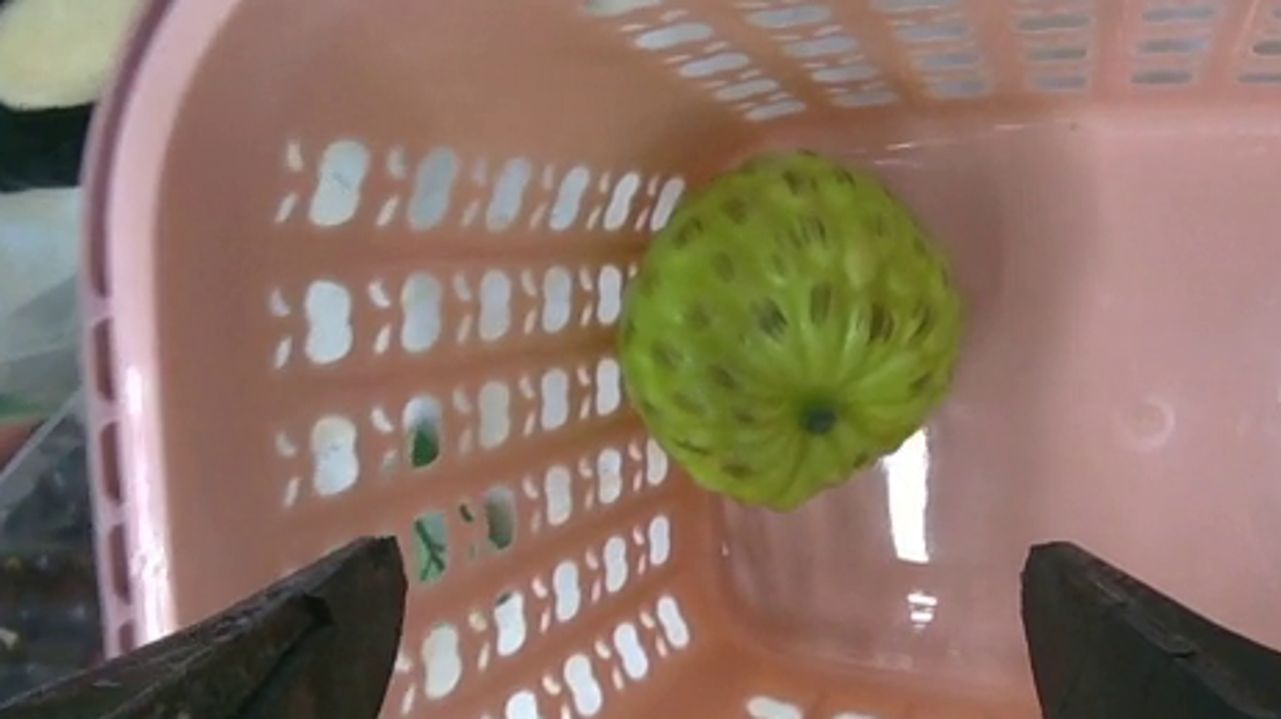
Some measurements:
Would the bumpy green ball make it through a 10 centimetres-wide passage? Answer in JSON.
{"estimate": true}
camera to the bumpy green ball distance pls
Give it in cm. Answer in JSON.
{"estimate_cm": 21.4}
